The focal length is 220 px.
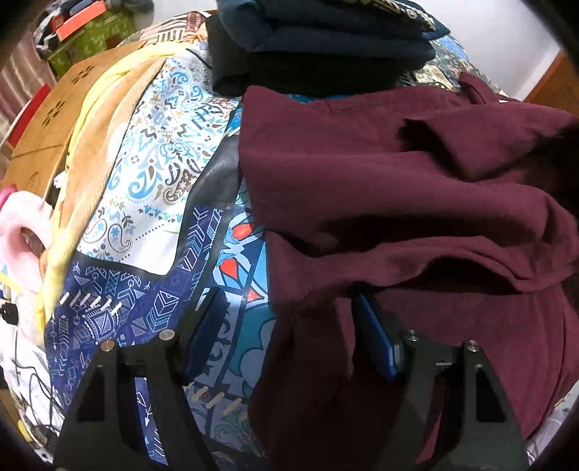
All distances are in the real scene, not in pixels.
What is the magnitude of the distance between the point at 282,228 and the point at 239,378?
0.088 meters

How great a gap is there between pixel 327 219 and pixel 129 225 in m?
0.138

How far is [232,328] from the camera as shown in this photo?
123 millimetres

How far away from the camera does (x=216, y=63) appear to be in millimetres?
177

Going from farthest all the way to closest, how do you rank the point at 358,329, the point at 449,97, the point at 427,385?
the point at 449,97
the point at 358,329
the point at 427,385

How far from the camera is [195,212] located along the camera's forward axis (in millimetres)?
157

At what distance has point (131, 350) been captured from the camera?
0.060m

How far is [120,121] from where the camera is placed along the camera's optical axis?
0.129m

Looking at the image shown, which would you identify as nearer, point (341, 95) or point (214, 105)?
point (214, 105)

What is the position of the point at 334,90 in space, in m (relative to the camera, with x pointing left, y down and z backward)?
(-0.051, -0.164, -0.212)

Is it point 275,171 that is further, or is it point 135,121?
point 135,121

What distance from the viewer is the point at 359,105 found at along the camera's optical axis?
6.77 inches

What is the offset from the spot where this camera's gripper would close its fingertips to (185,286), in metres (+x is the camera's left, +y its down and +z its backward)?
(0.070, 0.000, -0.006)

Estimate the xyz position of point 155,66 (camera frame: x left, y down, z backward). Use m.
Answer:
(0.138, -0.172, -0.148)

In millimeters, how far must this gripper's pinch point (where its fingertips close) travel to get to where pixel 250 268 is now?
31

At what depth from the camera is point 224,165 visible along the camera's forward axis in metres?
0.165

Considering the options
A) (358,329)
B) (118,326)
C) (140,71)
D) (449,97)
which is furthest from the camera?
(449,97)

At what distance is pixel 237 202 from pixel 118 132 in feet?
0.402

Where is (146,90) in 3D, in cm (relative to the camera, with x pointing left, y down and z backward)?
(13.3, -13.3, -14.1)

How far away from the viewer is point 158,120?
14.9cm

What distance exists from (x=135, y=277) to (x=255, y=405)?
0.130 metres

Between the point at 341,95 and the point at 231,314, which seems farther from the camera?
the point at 341,95

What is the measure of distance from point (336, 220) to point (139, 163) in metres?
0.146

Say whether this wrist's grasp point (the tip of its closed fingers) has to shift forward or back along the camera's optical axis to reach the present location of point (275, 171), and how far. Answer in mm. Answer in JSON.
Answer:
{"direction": "back", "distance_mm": 20}

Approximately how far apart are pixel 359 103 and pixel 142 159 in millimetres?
192

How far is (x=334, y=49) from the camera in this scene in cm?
15.7

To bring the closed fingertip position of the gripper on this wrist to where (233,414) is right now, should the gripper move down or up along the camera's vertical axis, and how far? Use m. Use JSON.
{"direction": "down", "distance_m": 0.060}
